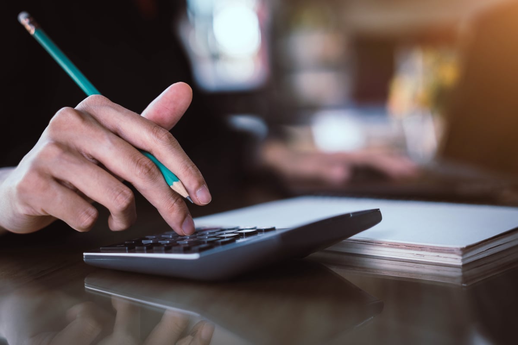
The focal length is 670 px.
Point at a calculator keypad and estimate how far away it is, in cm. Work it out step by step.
Location: (188, 241)
Endpoints: (101, 251), (275, 229)
Apparent size = sqrt((275 - 101)^2 + (251 - 229)^2) = 175 px
Physical size: about 9.5 cm
Distance = focal length * physical size / apparent size = 670 * 9.5 / 175 = 36.4 cm
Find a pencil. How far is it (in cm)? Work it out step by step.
Location: (88, 89)
Endpoints: (20, 13), (192, 200)
Apparent size = sqrt((192 - 20)^2 + (200 - 13)^2) = 254 px
Physical size: about 16.8 cm
Distance = focal length * physical size / apparent size = 670 * 16.8 / 254 = 44.3 cm
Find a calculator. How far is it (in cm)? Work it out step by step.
Location: (226, 248)
Endpoints: (87, 262), (380, 221)
Apparent size = sqrt((380 - 87)^2 + (262 - 221)^2) = 296 px
Physical size: about 15.0 cm
Distance = focal length * physical size / apparent size = 670 * 15.0 / 296 = 34.0 cm
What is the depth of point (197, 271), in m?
0.332
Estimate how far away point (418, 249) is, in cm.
35.3
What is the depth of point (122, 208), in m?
0.377
